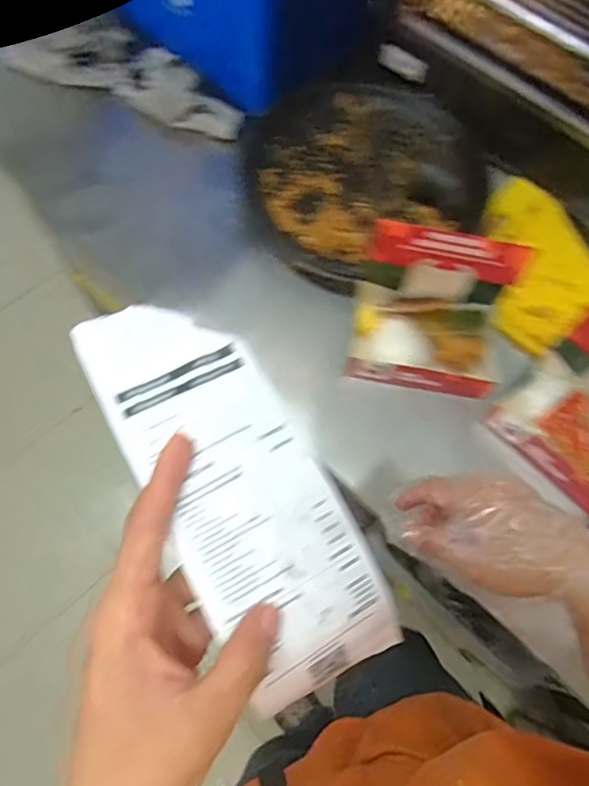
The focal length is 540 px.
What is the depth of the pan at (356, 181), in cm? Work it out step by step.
Endpoints: (242, 188), (487, 188)
Actual size ≈ 35.6 cm
Apparent size = 487 - 242 = 245 px
Distance = focal length × actual size / apparent size = 540 × 35.6 / 245 = 78.5 cm
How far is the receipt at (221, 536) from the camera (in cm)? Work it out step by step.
Endpoints: (127, 306), (334, 679)
Actual size ≈ 21.1 cm
Apparent size = √((334 - 127)² + (679 - 306)²) = 427 px
Distance = focal length × actual size / apparent size = 540 × 21.1 / 427 = 26.7 cm
